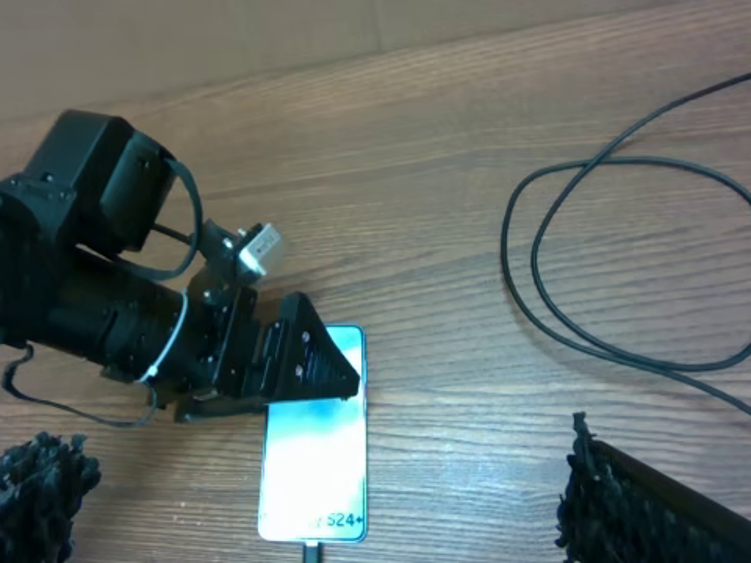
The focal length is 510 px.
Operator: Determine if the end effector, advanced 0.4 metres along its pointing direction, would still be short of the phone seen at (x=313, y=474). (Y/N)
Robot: N.
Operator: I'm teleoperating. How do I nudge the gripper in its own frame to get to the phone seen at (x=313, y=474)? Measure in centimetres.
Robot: Left 1.3 centimetres; down 21.5 centimetres; forward 20.9 centimetres.
